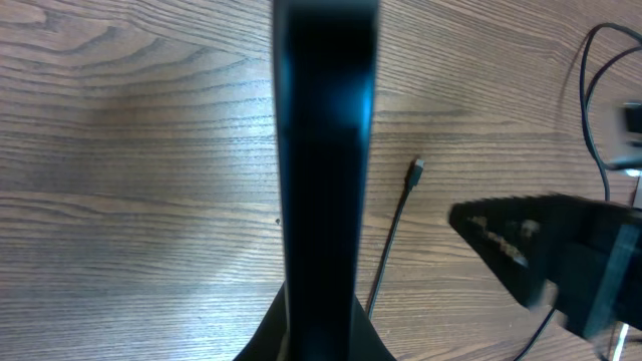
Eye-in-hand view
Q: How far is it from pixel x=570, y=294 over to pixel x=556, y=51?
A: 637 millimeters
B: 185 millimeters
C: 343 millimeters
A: C
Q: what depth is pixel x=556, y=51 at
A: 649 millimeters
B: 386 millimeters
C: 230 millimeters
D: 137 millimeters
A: B
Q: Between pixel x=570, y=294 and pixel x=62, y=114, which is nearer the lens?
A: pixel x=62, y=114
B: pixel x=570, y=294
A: B
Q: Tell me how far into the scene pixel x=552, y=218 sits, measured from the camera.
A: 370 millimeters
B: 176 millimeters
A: B
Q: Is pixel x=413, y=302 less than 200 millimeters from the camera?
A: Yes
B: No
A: B
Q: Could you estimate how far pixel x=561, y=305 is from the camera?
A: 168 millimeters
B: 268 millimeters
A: A
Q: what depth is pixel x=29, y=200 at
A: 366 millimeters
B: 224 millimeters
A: B
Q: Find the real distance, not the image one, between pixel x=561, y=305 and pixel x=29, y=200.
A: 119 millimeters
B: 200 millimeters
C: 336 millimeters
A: C
